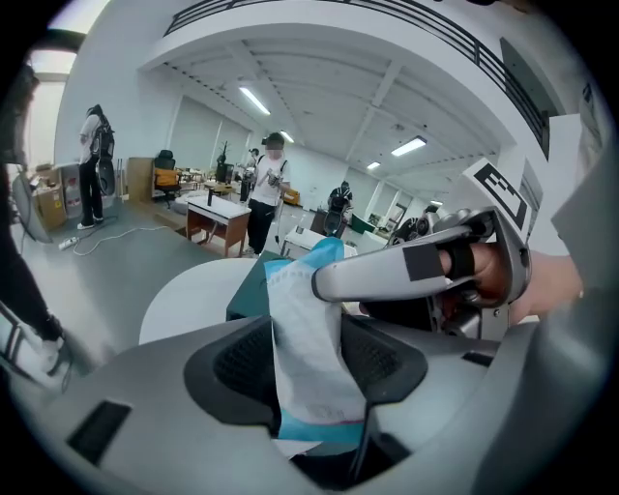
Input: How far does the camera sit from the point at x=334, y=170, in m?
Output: 5.59 metres
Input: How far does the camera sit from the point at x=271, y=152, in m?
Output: 1.46 metres
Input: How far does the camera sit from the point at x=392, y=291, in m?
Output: 0.07 metres
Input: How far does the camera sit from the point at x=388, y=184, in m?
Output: 5.53 metres
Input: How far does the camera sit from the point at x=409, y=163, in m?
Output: 3.65 metres
